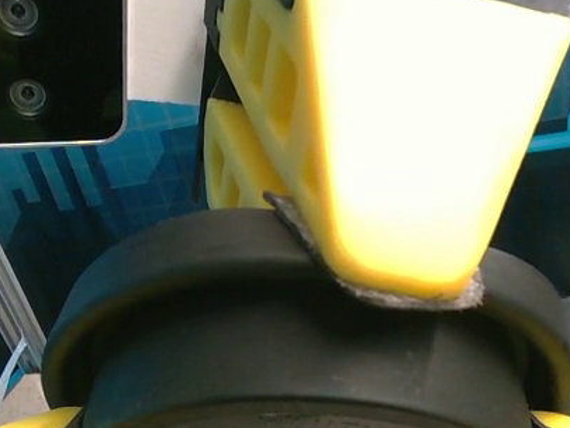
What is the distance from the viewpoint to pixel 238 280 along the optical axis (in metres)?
0.07

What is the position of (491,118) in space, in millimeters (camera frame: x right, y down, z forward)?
(24, -11, 63)

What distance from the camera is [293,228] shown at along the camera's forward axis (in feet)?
0.21

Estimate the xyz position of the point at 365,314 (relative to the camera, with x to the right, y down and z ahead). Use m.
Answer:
(0.010, 0.012, 0.067)

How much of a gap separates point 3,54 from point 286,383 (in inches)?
3.77

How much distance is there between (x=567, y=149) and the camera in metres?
0.60

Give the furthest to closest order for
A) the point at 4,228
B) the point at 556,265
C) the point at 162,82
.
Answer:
the point at 4,228
the point at 556,265
the point at 162,82

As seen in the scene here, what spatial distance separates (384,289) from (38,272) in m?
0.83

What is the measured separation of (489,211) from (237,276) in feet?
0.10

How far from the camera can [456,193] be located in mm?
61

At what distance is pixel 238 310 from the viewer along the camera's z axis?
0.07 metres

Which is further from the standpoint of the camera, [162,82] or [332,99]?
[162,82]

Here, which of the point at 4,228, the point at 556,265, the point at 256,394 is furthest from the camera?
the point at 4,228

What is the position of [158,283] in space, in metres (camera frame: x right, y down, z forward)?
(-0.015, 0.008, 0.066)

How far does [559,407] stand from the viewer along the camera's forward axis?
83mm

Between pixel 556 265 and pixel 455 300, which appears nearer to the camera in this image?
pixel 455 300

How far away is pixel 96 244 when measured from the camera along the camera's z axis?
761 mm

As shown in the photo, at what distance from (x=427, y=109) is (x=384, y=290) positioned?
0.02 m

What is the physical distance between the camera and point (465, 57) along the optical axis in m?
0.06

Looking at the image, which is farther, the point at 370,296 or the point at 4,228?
the point at 4,228

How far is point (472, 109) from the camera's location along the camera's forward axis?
6.2 centimetres

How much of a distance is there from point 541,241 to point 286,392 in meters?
0.67

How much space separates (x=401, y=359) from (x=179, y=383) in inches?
1.03
